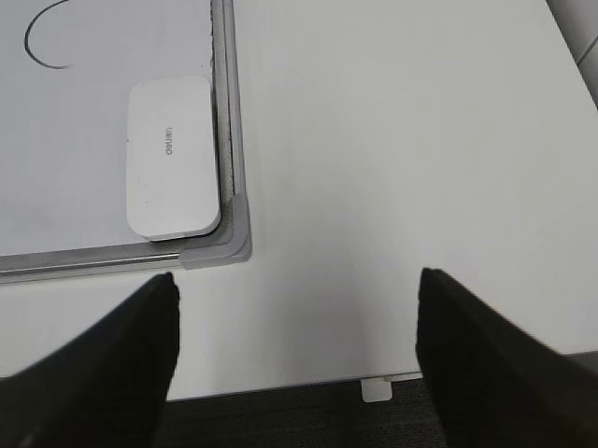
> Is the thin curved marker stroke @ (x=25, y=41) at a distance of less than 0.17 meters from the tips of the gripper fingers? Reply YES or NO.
NO.
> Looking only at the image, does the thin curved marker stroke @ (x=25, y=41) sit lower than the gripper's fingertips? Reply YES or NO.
NO.
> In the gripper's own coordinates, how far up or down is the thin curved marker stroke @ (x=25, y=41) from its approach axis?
0.038 meters up.
